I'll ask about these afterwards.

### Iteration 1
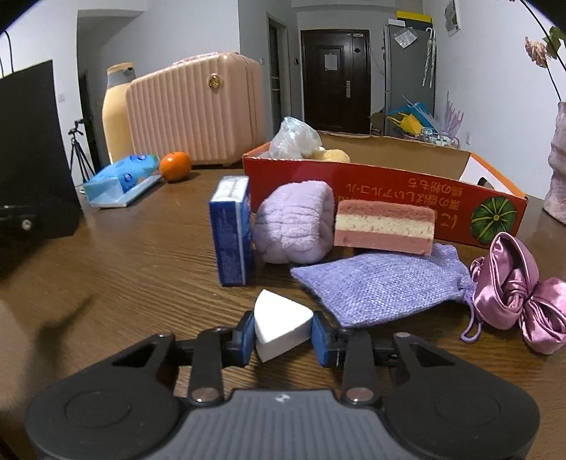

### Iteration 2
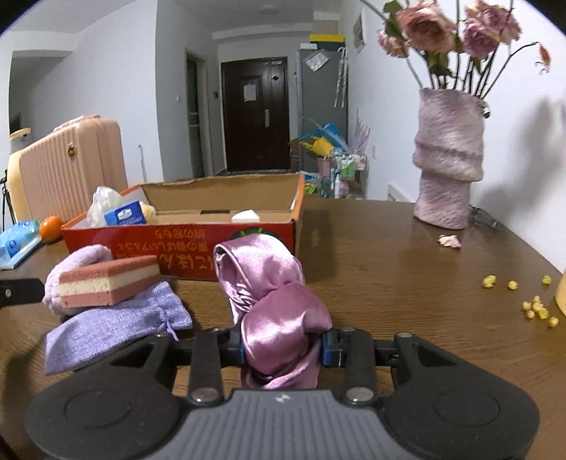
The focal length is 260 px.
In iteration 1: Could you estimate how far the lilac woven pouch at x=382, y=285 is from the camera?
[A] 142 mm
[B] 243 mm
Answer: A
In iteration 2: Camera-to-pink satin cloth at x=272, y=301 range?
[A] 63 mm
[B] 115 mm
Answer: B
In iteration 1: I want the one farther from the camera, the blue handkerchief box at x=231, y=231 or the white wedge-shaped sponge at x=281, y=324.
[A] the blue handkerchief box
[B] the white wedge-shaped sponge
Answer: A
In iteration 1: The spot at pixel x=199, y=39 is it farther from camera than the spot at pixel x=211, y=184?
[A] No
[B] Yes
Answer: B
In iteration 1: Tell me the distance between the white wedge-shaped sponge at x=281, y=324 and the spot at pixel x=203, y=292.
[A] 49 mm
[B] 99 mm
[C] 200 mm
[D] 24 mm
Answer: B
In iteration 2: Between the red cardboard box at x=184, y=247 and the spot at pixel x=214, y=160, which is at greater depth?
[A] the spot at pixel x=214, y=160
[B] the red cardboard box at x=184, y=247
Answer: A
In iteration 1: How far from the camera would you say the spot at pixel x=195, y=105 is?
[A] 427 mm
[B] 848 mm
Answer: A
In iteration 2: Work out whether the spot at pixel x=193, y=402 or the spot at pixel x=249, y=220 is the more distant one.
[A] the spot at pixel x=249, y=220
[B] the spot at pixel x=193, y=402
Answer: A
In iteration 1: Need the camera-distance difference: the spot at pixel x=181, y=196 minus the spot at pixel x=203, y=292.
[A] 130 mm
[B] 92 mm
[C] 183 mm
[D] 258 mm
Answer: C
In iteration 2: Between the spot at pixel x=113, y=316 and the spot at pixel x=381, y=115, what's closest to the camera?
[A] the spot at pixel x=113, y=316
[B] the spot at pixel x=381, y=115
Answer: A
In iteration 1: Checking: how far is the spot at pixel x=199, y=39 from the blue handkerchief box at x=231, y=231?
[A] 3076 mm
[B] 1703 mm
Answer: A
